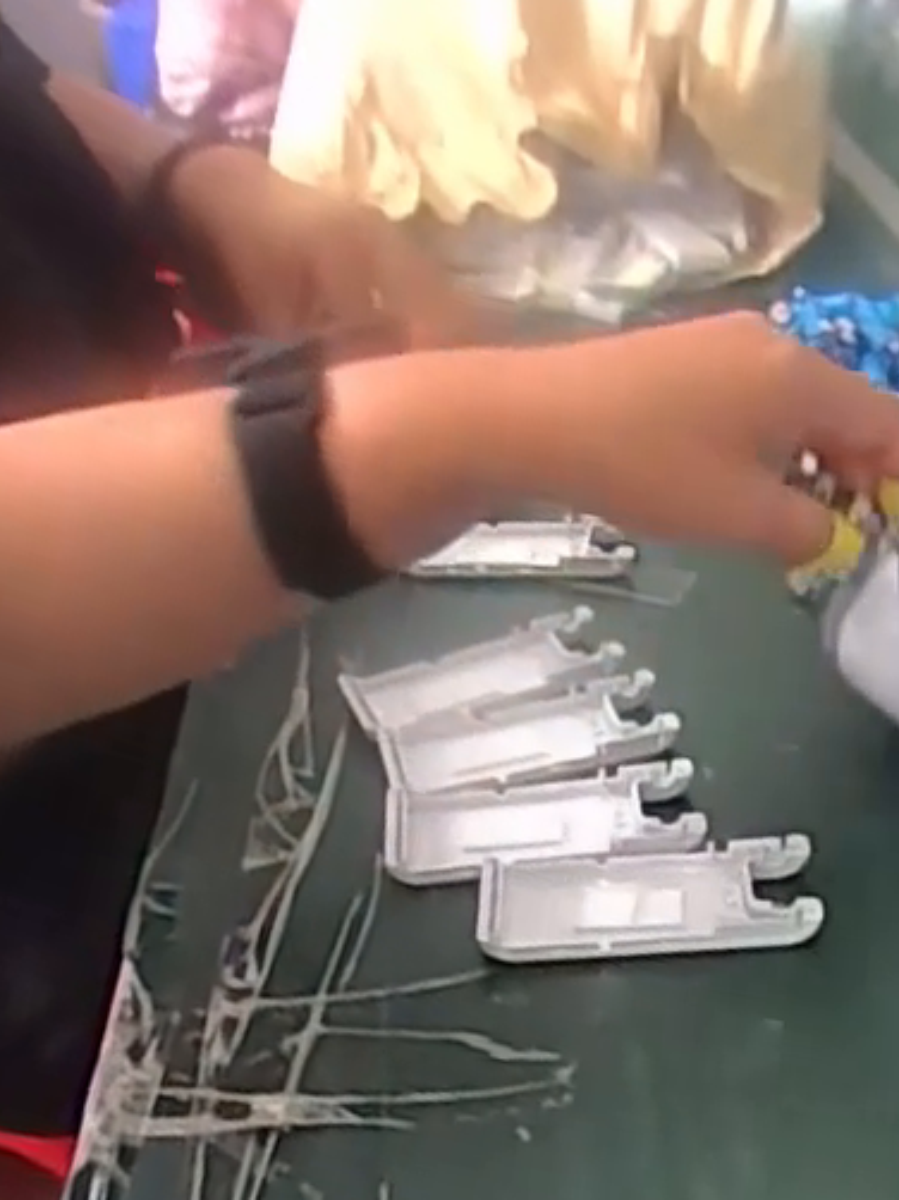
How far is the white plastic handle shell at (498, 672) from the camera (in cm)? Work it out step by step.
Edges: (355, 719), (615, 643)
Physical size ≈ 10.6 cm
Apparent size = √((615 − 355)² + (719 − 643)²) = 271 px
Focal length ≈ 1470 px
Depth = focal length × physical size / apparent size = 1470 × 10.6 / 271 = 57.5 cm
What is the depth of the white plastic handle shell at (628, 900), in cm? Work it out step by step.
Edges: (474, 933), (824, 904)
Physical size ≈ 11.2 cm
Apparent size = √((824 − 474)² + (933 − 904)²) = 351 px
Depth = focal length × physical size / apparent size = 1470 × 11.2 / 351 = 46.9 cm
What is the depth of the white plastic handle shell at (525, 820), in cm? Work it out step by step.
Edges: (383, 851), (705, 818)
Physical size ≈ 11.1 cm
Apparent size = √((705 − 383)² + (851 − 818)²) = 324 px
Depth = focal length × physical size / apparent size = 1470 × 11.1 / 324 = 50.4 cm
